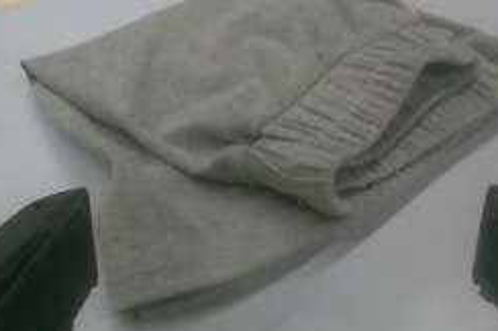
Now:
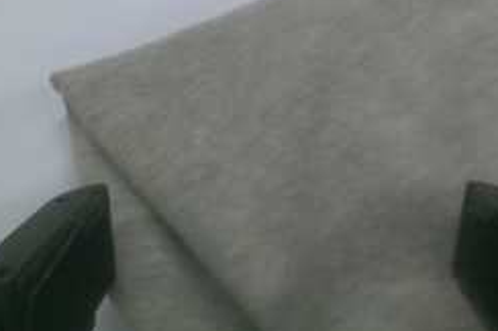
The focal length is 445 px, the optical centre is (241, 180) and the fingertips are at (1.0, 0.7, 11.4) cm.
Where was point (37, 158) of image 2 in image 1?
[15, 110]
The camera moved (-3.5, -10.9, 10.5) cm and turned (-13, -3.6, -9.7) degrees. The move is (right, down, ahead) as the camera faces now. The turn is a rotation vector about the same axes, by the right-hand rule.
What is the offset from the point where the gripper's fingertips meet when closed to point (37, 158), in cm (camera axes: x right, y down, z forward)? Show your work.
Same point in image 1: (15, 110)
Lens distortion: small
With the camera's turn undone = (15, 110) rotated by (13, 3.6, 9.7) degrees = (58, -33)
Shift in y = -33 − 158 = -191 px
Pixels from centre = -33 − 180 = -213 px
Depth = (focal length × move down − pixels from centre × move ahead) ÷ shift = (445 × (-10.9) − (-213) × 10.5) ÷ (-191) = (-4850.5 − (-2236.5)) ÷ (-191) = -2614 ÷ (-191) = 13.7 cm
Right of the camera = (x − centre x) × depth ÷ focal length = (37 − 241) × 13.7 ÷ 445 = -6.3 cm
Down from the camera = (y − centre y) × depth ÷ focal length = (158 − 180) × 13.7 ÷ 445 = -0.7 cm
From the fingertips = (right, down, depth) − fingertips = (-6.3, -0.7, 13.7) − (1.0, 0.7, 11.4) = (-7.3, -1.4, 2.3) cm
Between the fingers? no
